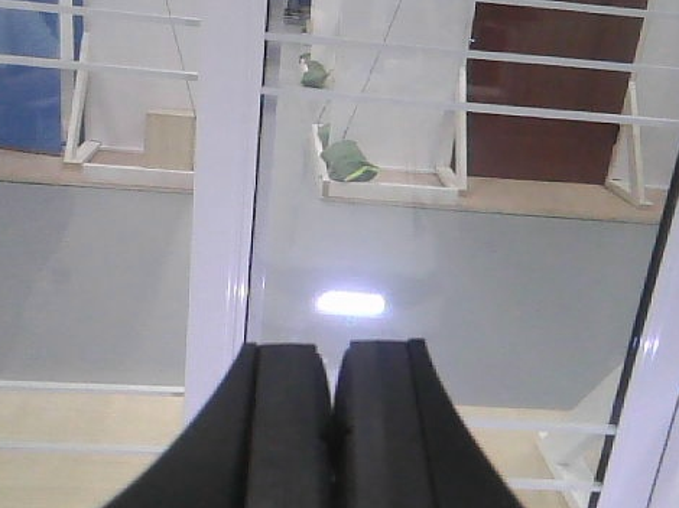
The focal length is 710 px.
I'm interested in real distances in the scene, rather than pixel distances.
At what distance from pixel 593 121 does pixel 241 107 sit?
16.57 inches

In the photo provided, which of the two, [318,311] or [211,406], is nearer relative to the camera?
[211,406]

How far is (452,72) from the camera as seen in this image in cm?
82.9

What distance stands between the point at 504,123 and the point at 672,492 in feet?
1.988

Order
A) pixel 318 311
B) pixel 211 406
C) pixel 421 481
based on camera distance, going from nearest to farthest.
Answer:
pixel 421 481 → pixel 211 406 → pixel 318 311

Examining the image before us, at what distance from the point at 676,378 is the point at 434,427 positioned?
1.015m

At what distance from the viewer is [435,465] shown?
0.084 metres

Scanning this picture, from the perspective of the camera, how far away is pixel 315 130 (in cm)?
84.1

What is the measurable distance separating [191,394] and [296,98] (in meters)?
0.411

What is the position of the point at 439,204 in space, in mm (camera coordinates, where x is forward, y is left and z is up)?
(893, -125, 63)

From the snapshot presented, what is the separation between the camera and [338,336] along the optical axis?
0.953 m

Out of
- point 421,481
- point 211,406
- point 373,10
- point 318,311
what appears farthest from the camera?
point 318,311

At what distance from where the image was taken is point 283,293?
0.925 meters

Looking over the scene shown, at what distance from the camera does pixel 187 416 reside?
0.932 m

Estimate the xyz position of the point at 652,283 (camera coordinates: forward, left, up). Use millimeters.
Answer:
(964, -413, -38)

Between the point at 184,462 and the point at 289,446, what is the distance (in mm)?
12

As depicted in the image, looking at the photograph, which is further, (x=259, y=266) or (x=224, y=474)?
(x=259, y=266)

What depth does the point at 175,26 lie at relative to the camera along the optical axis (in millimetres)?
792

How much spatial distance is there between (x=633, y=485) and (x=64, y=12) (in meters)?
0.985

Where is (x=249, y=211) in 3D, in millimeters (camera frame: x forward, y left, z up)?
(862, 110, 52)

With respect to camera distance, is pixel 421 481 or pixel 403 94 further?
pixel 403 94

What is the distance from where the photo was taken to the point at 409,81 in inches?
32.65

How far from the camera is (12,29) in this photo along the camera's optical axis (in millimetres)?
800
